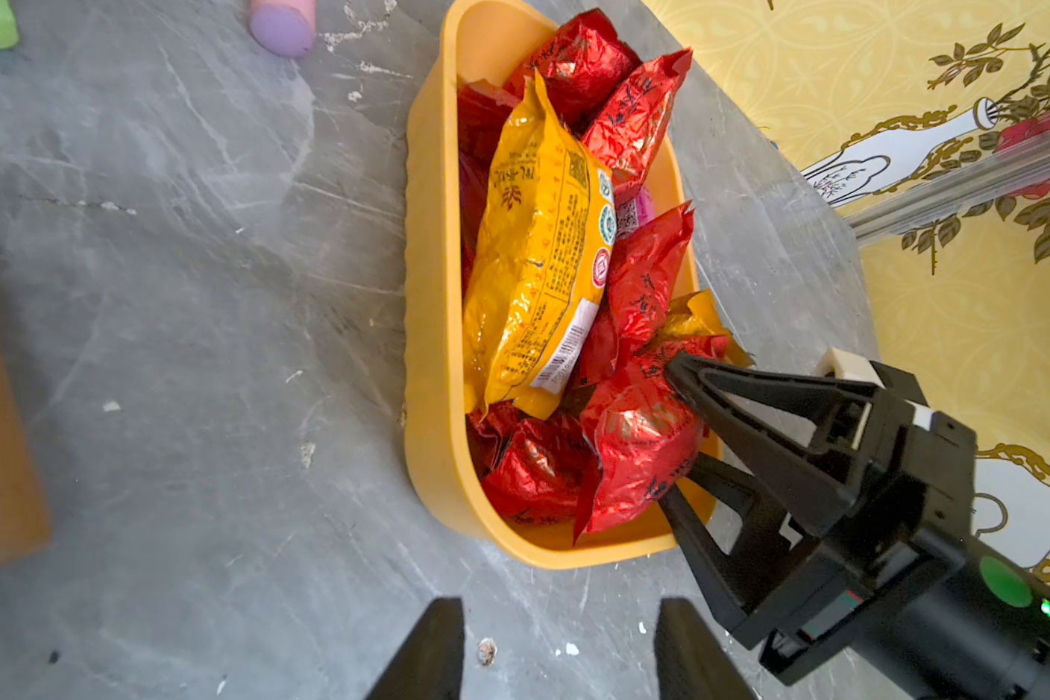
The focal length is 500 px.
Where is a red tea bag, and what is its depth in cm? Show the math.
Location: (626, 134)
Endpoints: (605, 104), (666, 132)
Size in the image = sqrt((666 - 605)^2 + (132 - 104)^2) = 67 px
True size: about 3.3 cm
Distance = focal length * true size / size in the image = 500 * 3.3 / 67 = 24.6 cm
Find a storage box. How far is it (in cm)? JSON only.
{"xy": [491, 34], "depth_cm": 25.3}
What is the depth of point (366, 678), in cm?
18.8
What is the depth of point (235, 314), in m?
0.19
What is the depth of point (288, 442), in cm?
19.0
